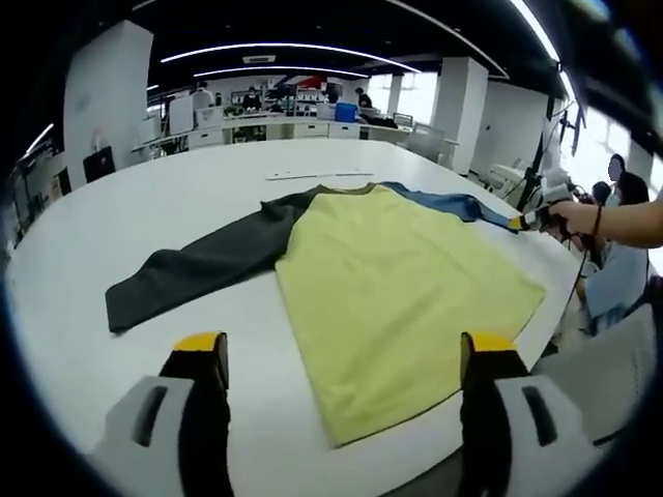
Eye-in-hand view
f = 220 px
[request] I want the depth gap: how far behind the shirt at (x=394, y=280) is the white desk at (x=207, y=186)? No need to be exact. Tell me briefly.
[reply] Something like 20 cm.
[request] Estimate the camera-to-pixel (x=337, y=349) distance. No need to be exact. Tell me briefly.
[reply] 17 cm.
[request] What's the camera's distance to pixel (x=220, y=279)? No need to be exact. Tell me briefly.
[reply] 22 cm from the camera.
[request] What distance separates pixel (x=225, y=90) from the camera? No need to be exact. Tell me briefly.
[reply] About 438 cm.
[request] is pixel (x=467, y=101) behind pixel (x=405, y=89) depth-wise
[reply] no
